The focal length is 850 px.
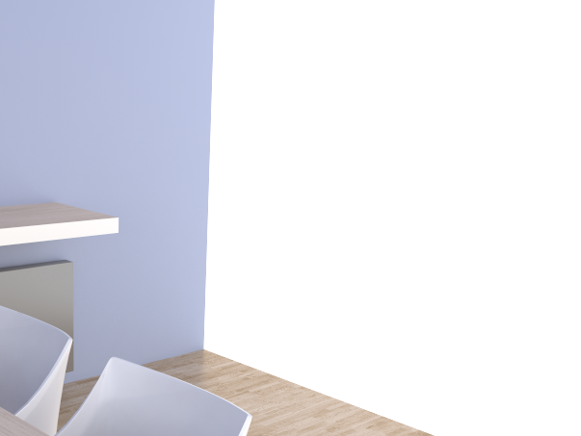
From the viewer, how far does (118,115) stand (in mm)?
3863

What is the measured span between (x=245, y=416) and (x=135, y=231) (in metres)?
2.56

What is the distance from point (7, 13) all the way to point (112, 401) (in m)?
2.12

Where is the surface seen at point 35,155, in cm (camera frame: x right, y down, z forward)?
(-107, -26, 358)

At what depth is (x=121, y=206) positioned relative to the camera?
12.9ft

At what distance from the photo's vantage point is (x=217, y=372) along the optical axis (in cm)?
410

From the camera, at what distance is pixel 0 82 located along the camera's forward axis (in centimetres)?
343

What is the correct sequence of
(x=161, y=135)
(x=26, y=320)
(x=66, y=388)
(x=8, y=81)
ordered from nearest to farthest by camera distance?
(x=26, y=320)
(x=8, y=81)
(x=66, y=388)
(x=161, y=135)

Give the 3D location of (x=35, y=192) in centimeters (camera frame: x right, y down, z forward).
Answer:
(-108, -11, 361)

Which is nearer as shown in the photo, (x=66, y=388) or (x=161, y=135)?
(x=66, y=388)

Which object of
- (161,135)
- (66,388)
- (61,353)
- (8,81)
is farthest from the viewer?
(161,135)

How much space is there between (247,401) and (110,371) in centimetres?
198

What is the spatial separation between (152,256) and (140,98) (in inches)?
29.7

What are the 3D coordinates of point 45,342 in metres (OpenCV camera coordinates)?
(-0.62, 0.31, 2.12)

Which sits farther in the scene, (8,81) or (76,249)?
(76,249)

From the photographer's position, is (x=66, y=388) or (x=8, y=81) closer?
(x=8, y=81)

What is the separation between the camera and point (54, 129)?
3.63 metres

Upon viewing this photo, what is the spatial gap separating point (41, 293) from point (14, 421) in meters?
2.02

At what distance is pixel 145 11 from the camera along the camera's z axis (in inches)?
153

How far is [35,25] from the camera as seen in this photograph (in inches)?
138

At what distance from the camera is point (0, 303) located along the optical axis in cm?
346

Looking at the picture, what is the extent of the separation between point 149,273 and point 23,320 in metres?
1.93

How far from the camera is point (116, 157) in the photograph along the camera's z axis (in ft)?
12.7
